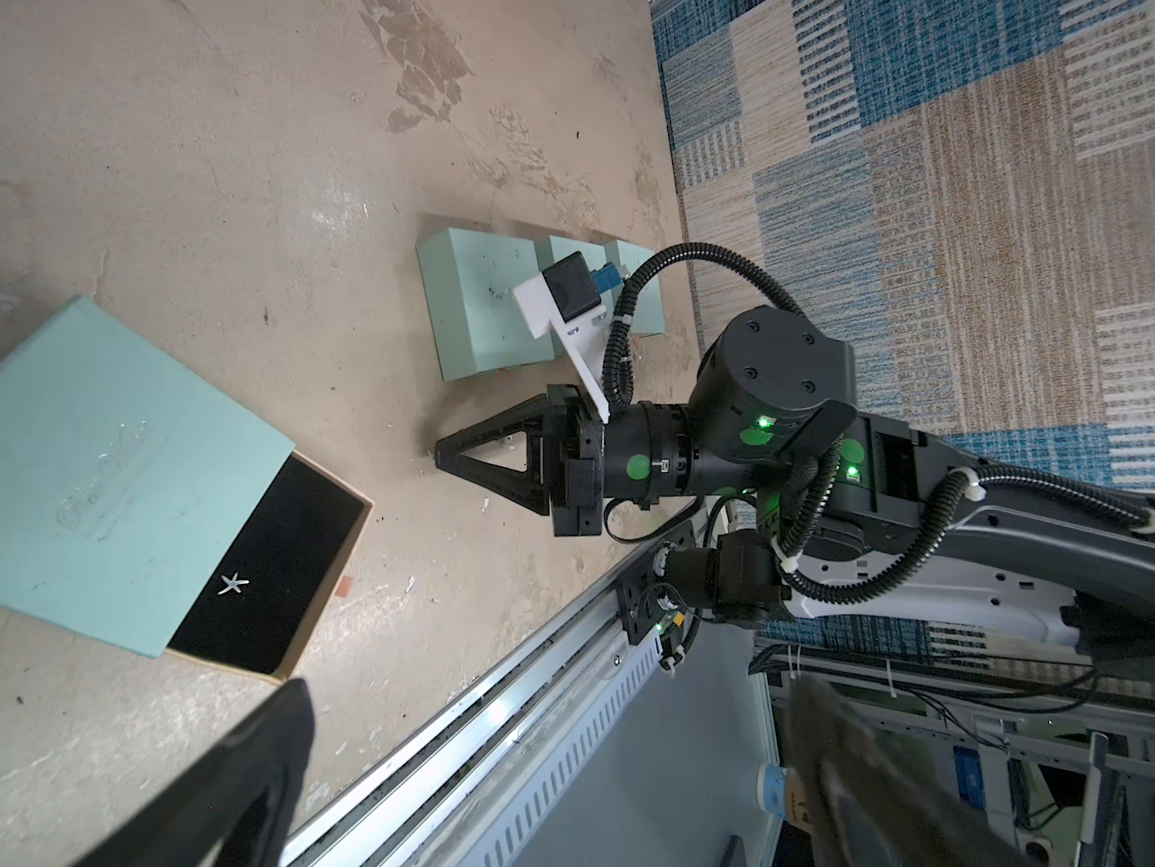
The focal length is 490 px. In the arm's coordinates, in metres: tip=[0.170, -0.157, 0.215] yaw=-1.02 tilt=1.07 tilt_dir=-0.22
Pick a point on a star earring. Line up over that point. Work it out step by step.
Star earring: at (232, 584)
Going straight down, the gripper lands at: (221, 608)
Offset right in the image ≈ 0.003 m
Offset up in the image ≈ 0.009 m
Image right, in the arm's axes = (cos(yaw), sin(yaw)) = (cos(-1.02), sin(-1.02)) = (0.523, -0.852)
Image up, in the arm's axes = (-sin(yaw), cos(yaw)) = (0.852, 0.523)
Move = offset right * image right + offset up * image up = 0.003 * (0.523, -0.852) + 0.009 * (0.852, 0.523) = (0.009, 0.002) m
Target = tip + move = (0.170, -0.157) + (0.009, 0.002) = (0.179, -0.155) m
Length of the move = sqrt(0.009^2 + 0.002^2) = 0.009 m
Lined up already (within 0.02 m)? 0.009 < 0.02, so yes
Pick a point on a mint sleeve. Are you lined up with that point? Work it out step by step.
Mint sleeve: at (72, 464)
Going straight down, the gripper lands at: (221, 608)
Offset right in the image ≈ -0.055 m
Offset up in the image ≈ 0.049 m
Image right, in the arm's axes = (cos(yaw), sin(yaw)) = (cos(-1.02), sin(-1.02)) = (0.523, -0.852)
Image up, in the arm's axes = (-sin(yaw), cos(yaw)) = (0.852, 0.523)
Move = offset right * image right + offset up * image up = -0.055 * (0.523, -0.852) + 0.049 * (0.852, 0.523) = (0.013, 0.072) m
Target = tip + move = (0.170, -0.157) + (0.013, 0.072) = (0.183, -0.085) m
Length of the move = sqrt(0.013^2 + 0.072^2) = 0.073 m
Lined up (within 0.02 m)? 0.073 >= 0.02, so no
